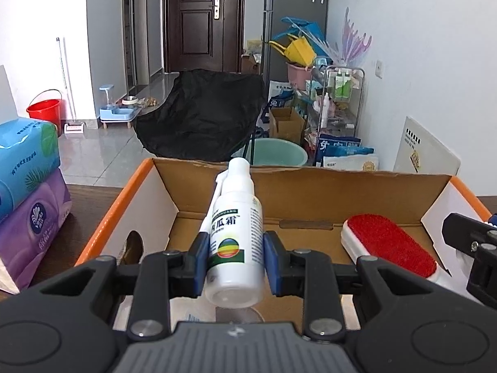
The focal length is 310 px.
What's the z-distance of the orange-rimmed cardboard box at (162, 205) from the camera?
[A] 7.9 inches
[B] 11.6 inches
[B] 11.6 inches
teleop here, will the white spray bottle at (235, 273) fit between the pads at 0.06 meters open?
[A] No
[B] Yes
[B] Yes
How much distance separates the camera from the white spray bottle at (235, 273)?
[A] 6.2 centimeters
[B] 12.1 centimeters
[B] 12.1 centimeters
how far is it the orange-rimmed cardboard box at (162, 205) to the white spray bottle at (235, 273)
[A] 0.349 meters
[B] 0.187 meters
[B] 0.187 meters
